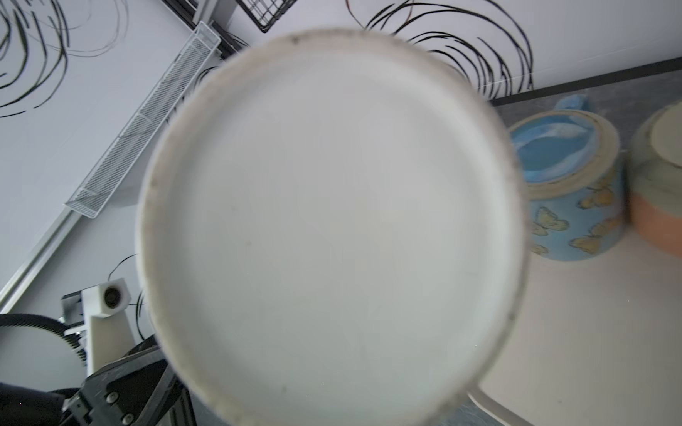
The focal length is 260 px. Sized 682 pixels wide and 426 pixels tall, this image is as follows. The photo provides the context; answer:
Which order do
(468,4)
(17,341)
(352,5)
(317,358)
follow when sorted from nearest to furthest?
1. (317,358)
2. (468,4)
3. (352,5)
4. (17,341)

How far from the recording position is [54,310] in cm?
49.5

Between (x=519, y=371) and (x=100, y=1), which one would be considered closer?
(x=519, y=371)

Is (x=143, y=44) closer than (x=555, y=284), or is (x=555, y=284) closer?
(x=555, y=284)

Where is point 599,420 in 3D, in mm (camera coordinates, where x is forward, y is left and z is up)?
(214, -193, -145)

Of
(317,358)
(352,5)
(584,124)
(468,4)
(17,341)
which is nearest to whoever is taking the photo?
(317,358)

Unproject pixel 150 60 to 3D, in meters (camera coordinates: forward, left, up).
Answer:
(0.560, 0.446, 0.335)

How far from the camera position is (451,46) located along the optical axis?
16.88 inches

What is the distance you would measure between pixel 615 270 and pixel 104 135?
83.0 cm

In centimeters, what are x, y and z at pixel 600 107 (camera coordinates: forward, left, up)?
(32.4, -30.4, 11.7)

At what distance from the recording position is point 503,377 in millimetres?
260

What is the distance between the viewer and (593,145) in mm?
197

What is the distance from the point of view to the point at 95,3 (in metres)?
0.494

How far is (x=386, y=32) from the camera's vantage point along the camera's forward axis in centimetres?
45.8

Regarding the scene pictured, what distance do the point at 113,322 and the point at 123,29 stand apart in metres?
0.617

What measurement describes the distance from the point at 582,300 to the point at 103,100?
83.4 cm

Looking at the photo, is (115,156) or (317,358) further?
(115,156)

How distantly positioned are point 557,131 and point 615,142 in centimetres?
3.4

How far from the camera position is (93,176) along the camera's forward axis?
0.497 meters

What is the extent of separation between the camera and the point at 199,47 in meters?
0.566

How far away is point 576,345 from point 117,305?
43.0 cm

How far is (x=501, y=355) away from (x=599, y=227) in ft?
0.451

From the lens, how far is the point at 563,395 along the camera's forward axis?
0.231m
